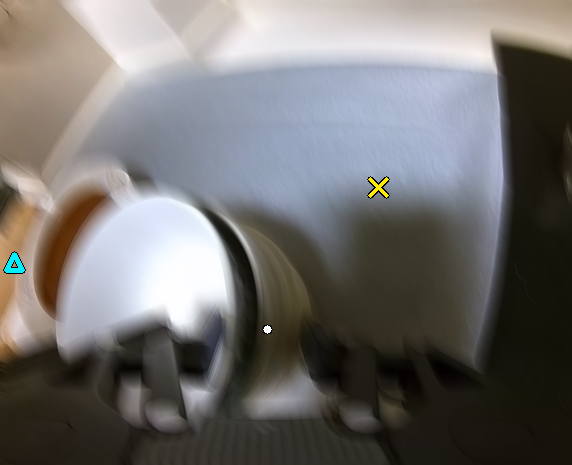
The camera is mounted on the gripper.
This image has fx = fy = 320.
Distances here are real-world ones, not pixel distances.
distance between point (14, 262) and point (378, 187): 0.53m.
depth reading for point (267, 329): 0.12m.
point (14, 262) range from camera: 0.40m.
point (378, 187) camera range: 0.23m.
